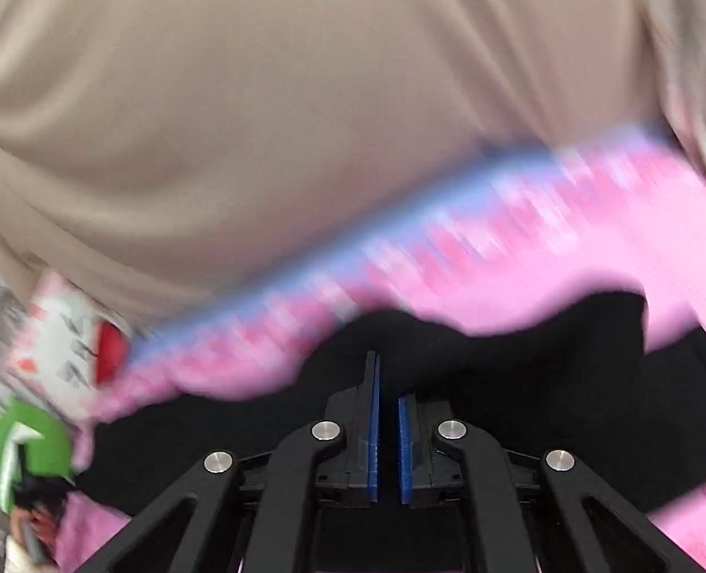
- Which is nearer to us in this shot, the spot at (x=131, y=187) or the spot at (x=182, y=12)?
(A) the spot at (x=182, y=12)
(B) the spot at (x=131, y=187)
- A
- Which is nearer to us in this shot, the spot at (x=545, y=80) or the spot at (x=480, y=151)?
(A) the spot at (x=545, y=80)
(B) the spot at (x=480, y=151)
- A
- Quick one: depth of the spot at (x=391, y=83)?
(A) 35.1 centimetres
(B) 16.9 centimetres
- A
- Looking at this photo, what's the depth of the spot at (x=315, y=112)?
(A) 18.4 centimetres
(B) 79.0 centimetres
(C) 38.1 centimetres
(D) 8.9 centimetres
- C
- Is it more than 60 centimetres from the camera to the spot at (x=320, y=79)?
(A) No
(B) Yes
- A
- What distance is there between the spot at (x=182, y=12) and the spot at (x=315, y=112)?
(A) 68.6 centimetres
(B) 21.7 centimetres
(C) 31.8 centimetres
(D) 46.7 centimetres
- B
